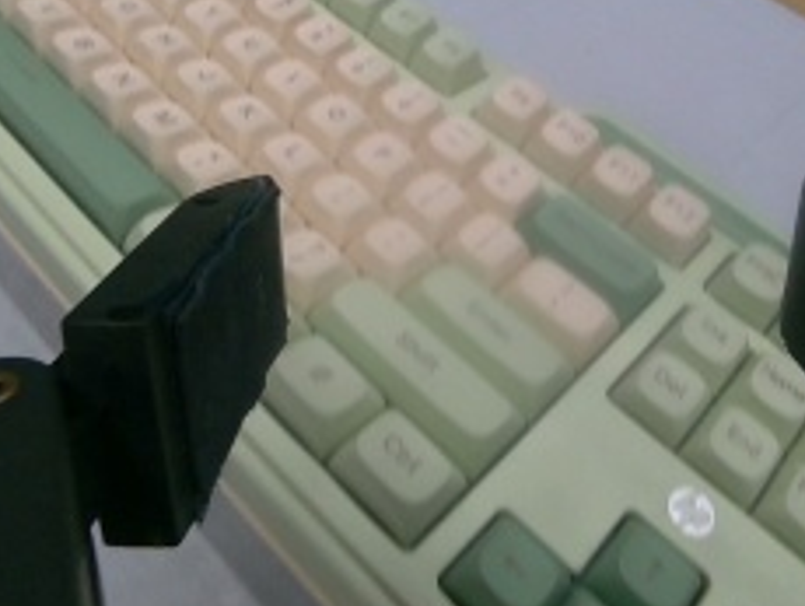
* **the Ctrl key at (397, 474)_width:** 0.8 inches
